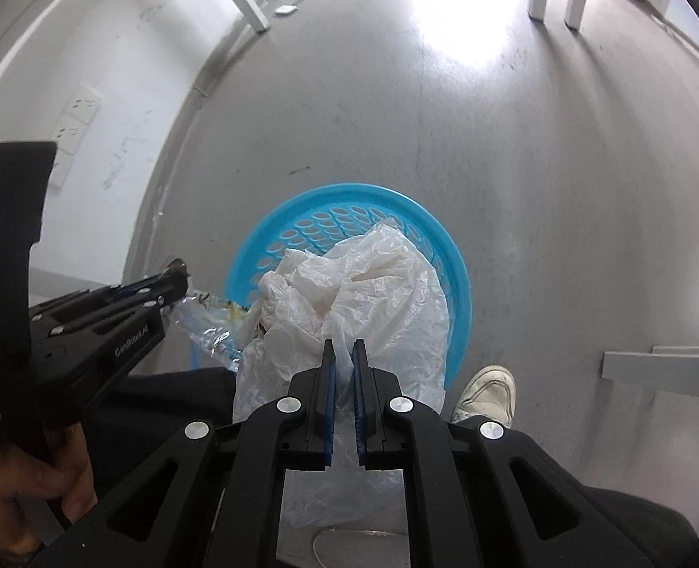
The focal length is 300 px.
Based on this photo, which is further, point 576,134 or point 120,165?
point 120,165

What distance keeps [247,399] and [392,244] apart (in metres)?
0.12

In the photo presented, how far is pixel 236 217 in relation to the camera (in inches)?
24.55

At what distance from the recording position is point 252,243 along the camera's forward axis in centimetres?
31.5

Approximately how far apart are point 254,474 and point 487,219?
0.54 metres

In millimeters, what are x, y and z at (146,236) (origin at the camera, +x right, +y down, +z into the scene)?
(-563, -131, 670)

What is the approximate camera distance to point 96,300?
0.436 feet

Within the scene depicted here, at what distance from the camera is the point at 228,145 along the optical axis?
67.5cm

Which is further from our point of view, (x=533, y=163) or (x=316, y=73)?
(x=316, y=73)

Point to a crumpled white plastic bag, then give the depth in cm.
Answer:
[357, 290], 14.4 cm

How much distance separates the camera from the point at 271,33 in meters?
0.75

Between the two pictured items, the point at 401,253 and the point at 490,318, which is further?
the point at 490,318

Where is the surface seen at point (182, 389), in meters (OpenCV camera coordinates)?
(-0.167, 0.108, 0.249)

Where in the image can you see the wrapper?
[210,323]

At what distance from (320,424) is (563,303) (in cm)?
52.6

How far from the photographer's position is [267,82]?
68.9 centimetres

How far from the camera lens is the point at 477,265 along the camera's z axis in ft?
1.57

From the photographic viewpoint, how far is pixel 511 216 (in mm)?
475

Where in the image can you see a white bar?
(665,372)

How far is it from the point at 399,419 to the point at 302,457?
0.03 m

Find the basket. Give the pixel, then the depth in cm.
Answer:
[456,266], 25.4 cm
